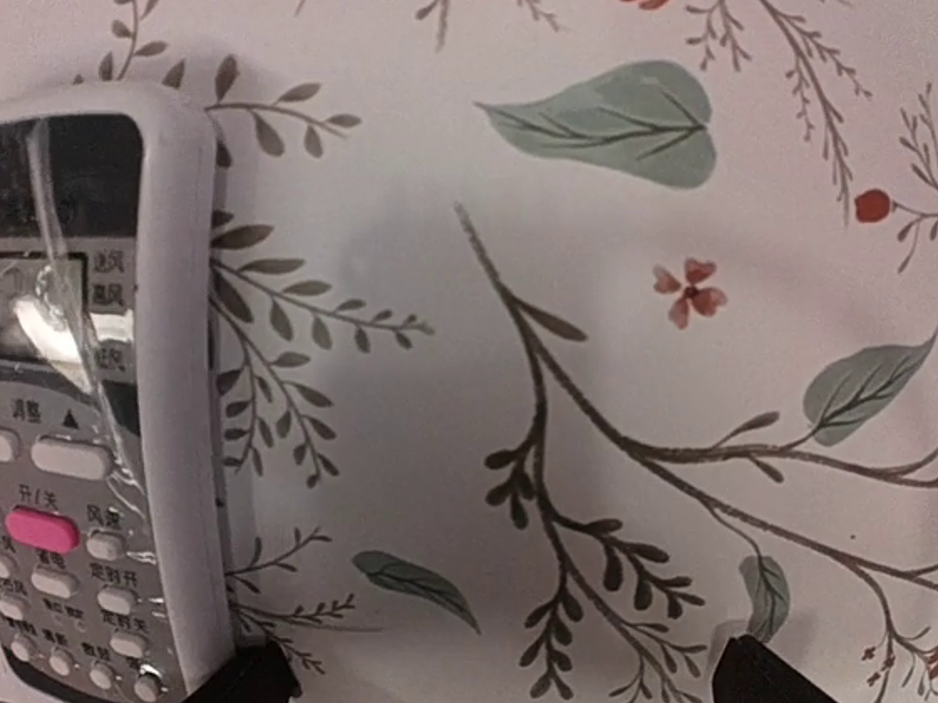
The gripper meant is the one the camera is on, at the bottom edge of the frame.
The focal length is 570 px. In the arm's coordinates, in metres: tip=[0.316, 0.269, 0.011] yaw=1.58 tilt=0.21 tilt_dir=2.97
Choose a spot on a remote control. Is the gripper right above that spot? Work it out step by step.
Remote control: pixel (84, 447)
Spot straight below the gripper: (498, 671)
Gap right in the image ≈ -0.061 m
Gap up in the image ≈ 0.050 m
Image right, in the arm's axes = (cos(yaw), sin(yaw)) = (cos(1.58), sin(1.58)) = (-0.009, 1.000)
Image up, in the arm's axes = (-sin(yaw), cos(yaw)) = (-1.000, -0.009)
Move = gap right * image right + gap up * image up = -0.061 * (-0.009, 1.000) + 0.050 * (-1.000, -0.009) = (-0.049, -0.061) m
Goal = tip + move = (0.316, 0.269) + (-0.049, -0.061) = (0.267, 0.208) m
Distance to move = sqrt((-0.049)^2 + (-0.061)^2) = 0.078 m
Lined up (within 0.02 m)? 0.078 >= 0.02, so no
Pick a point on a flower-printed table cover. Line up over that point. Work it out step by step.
Flower-printed table cover: pixel (617, 288)
Spot straight below the gripper: (498, 671)
Gap right in the image ≈ 0.019 m
Gap up in the image ≈ 0.068 m
Image right, in the arm's axes = (cos(yaw), sin(yaw)) = (cos(1.58), sin(1.58)) = (-0.009, 1.000)
Image up, in the arm's axes = (-sin(yaw), cos(yaw)) = (-1.000, -0.009)
Move = gap right * image right + gap up * image up = 0.019 * (-0.009, 1.000) + 0.068 * (-1.000, -0.009) = (-0.068, 0.018) m
Goal = tip + move = (0.316, 0.269) + (-0.068, 0.018) = (0.248, 0.287) m
Distance to move = sqrt((-0.068)^2 + 0.018^2) = 0.070 m
Lined up to begin with (within 0.02 m)? 0.070 >= 0.02, so no
